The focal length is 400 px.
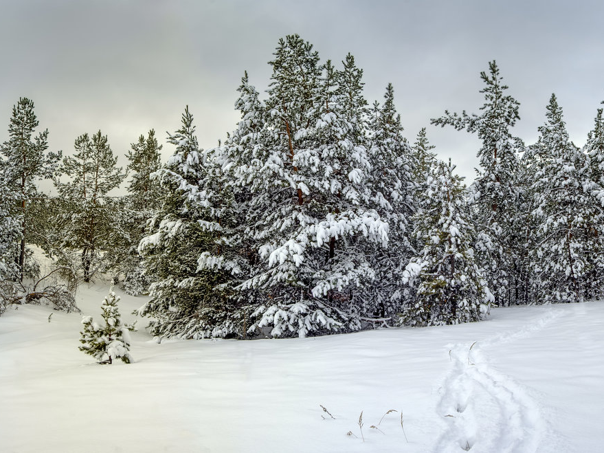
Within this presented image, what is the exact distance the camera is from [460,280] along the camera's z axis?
13.6 metres

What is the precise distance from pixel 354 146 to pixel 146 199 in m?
17.9

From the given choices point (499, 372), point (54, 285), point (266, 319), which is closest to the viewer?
point (499, 372)

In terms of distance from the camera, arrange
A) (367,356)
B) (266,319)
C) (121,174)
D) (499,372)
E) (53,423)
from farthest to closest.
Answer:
(121,174), (266,319), (367,356), (499,372), (53,423)

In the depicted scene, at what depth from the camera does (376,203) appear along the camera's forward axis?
50.8ft

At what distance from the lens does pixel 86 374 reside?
713 cm

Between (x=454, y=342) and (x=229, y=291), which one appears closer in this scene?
(x=454, y=342)

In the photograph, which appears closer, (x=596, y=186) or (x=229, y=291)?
(x=229, y=291)

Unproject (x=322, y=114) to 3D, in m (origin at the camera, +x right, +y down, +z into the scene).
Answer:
(0.68, -3.81, 13.57)

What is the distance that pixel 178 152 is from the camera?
14782mm

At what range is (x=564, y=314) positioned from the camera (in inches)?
569

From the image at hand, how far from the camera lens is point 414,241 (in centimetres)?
1803

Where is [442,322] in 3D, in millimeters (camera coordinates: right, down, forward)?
(4816, 3306, 14005)

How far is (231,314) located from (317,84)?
29.0ft

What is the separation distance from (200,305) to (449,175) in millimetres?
10148

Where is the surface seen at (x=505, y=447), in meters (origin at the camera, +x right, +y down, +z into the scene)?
(1.96, 2.14, 3.99)

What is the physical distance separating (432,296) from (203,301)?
8270 mm

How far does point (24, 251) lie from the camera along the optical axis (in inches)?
883

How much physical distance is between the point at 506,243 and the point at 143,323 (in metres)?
21.4

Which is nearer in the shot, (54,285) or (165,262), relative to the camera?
(165,262)

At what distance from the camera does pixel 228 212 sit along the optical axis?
576 inches

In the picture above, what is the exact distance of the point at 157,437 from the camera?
416 cm

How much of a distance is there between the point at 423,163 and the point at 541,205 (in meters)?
6.22
